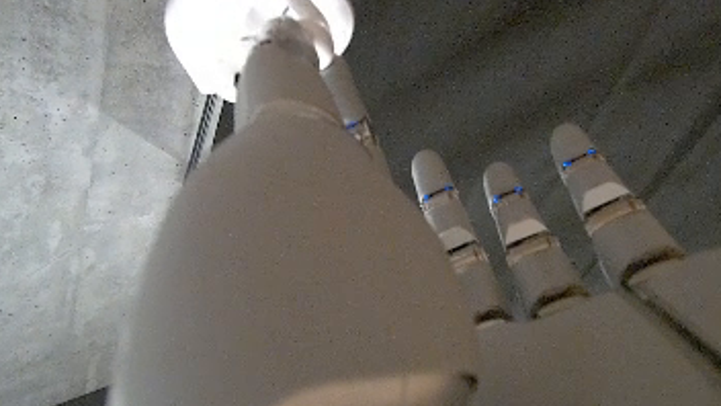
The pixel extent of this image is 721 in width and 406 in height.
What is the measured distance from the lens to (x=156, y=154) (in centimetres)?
105.2

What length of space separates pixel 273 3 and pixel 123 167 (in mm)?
994

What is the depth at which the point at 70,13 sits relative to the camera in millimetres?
808

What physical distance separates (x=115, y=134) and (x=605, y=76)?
903 mm

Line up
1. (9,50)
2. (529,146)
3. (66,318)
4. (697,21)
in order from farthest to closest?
(66,318) > (9,50) > (529,146) > (697,21)

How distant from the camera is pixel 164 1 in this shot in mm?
880

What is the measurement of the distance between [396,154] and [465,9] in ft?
0.679

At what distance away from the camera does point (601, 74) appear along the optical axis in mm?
455

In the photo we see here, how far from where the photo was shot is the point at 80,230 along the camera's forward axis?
1.048 meters

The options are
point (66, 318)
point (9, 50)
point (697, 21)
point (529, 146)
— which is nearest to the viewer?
point (697, 21)

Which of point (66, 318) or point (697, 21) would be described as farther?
point (66, 318)

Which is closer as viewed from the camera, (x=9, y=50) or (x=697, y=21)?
(x=697, y=21)

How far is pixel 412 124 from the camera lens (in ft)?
2.105

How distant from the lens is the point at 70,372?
1271 mm

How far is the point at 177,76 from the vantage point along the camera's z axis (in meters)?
0.979

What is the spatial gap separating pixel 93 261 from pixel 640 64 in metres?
1.148

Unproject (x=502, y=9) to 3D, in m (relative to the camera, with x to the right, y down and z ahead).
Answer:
(0.167, -0.206, 0.520)

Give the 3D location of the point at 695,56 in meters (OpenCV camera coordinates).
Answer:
(0.309, -0.124, 0.395)

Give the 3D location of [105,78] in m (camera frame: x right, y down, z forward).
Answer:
(-0.466, -0.210, 0.899)

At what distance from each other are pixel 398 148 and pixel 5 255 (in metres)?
0.839

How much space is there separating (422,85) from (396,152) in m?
0.101

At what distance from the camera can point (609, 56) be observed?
446 mm

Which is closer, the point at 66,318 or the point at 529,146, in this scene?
the point at 529,146
